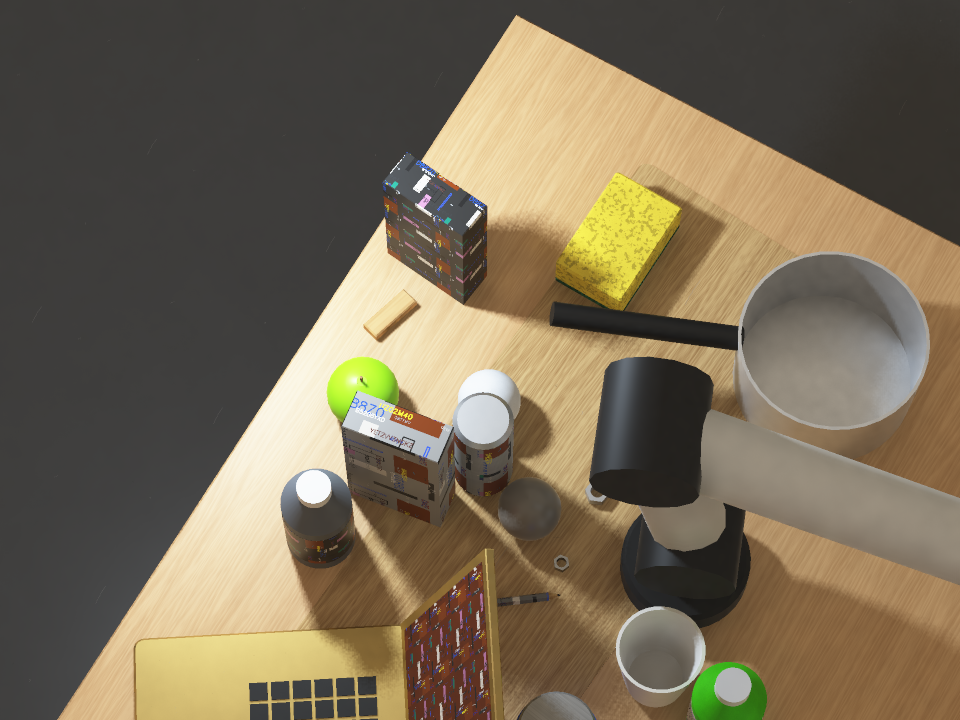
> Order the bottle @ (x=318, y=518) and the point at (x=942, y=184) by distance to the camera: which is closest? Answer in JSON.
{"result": "bottle @ (x=318, y=518)"}
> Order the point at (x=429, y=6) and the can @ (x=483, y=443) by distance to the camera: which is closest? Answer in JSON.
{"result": "can @ (x=483, y=443)"}
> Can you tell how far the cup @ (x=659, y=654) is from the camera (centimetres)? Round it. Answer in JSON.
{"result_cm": 277}
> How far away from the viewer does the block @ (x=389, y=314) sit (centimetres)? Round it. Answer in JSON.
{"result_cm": 288}
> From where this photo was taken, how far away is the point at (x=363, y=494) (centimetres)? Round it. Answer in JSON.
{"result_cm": 282}
